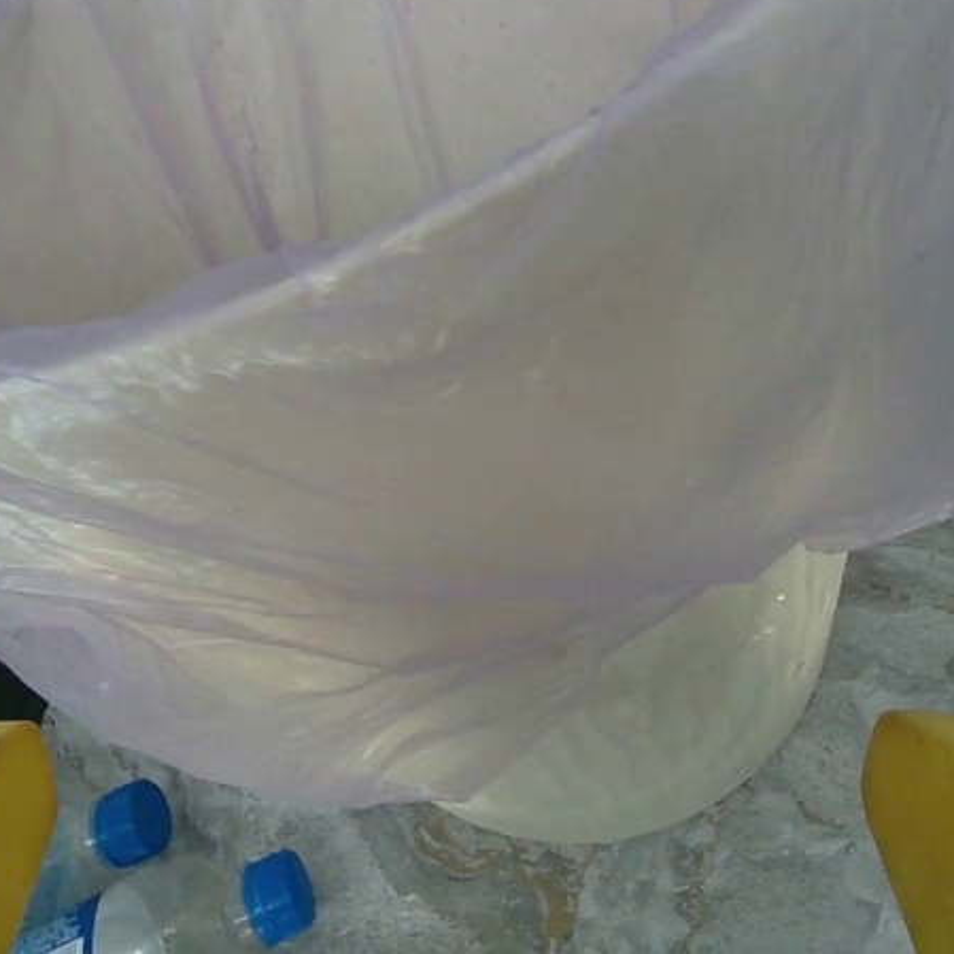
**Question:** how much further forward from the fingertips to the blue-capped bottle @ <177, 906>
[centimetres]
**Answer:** 15.8

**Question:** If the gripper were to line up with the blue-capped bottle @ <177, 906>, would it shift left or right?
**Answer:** left

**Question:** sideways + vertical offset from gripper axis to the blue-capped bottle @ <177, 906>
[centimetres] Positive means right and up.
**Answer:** [-11.4, -24.7]

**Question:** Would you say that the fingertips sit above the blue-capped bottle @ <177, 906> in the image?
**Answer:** yes

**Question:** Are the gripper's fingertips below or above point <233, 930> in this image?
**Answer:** above

